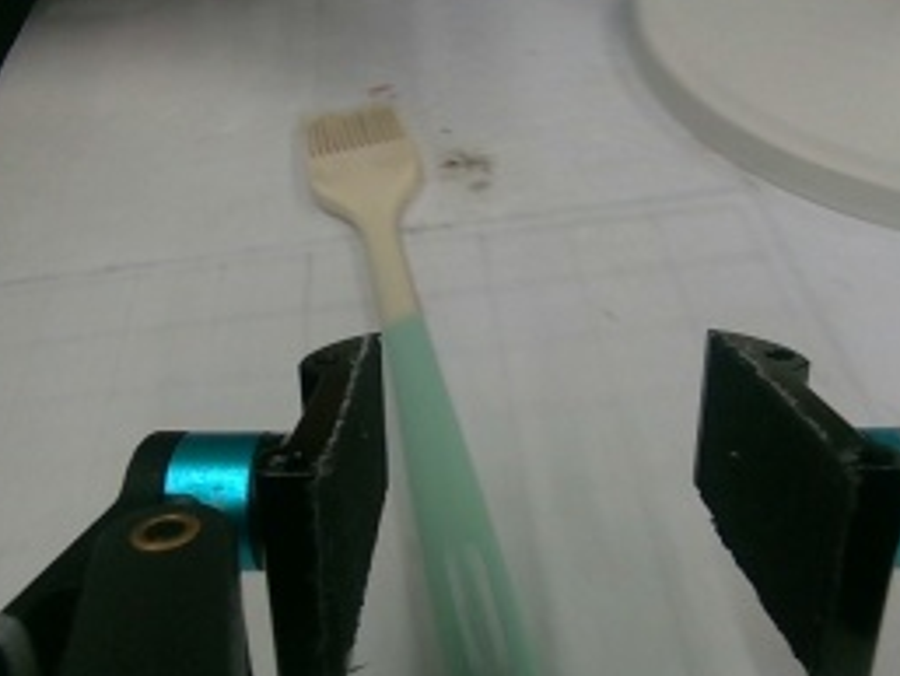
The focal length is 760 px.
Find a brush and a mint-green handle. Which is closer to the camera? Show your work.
Brush: pixel (365, 169), depth ≈ 22.9 cm
Mint-green handle: pixel (474, 600), depth ≈ 14.5 cm
Depths: 14.5 < 22.9
Answer: mint-green handle
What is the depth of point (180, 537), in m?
0.067
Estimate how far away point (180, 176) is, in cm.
23.8
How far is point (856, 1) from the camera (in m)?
0.254
